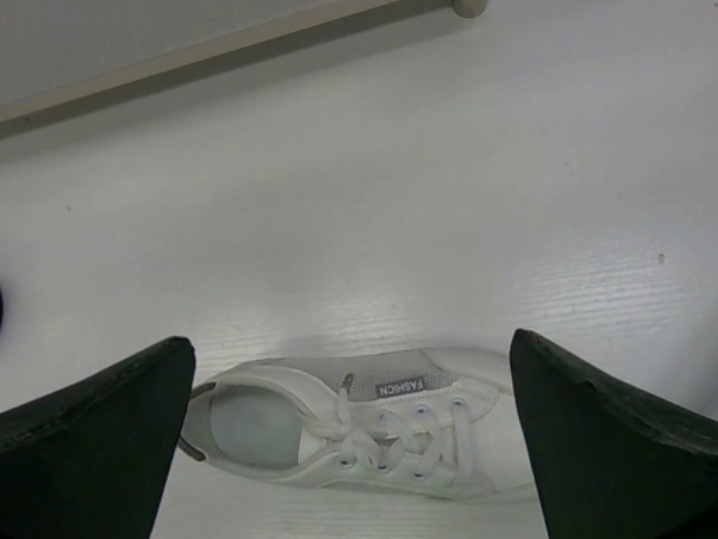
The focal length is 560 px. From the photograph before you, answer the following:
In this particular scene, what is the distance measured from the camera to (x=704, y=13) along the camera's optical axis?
1.170 feet

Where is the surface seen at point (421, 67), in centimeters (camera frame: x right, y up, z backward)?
(4.5, 14.4, -39.6)

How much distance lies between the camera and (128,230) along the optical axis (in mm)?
426

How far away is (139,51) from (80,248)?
15.9 cm

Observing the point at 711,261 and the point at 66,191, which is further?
the point at 66,191

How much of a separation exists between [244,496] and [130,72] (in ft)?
0.973

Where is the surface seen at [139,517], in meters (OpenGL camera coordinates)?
(-0.046, -0.052, -0.115)

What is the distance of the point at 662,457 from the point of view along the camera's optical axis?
7.2 centimetres

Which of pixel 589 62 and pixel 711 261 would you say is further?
pixel 589 62

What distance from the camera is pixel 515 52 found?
38.2 centimetres

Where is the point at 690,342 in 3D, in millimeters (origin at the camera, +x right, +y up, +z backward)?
(197, -43, -322)

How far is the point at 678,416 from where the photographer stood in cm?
8.7

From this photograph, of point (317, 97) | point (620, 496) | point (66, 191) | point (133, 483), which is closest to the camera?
point (620, 496)

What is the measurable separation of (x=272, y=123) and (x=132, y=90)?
129mm

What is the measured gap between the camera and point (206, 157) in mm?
422

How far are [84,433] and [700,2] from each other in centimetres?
43.1

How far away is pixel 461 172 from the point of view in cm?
37.4

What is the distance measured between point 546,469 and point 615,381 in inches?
1.12

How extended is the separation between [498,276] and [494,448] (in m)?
0.115

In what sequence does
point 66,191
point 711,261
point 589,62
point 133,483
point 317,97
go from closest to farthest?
1. point 133,483
2. point 711,261
3. point 589,62
4. point 317,97
5. point 66,191

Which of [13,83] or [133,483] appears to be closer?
[133,483]

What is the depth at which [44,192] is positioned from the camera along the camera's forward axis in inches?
17.77

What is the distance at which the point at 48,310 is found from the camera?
0.429 metres
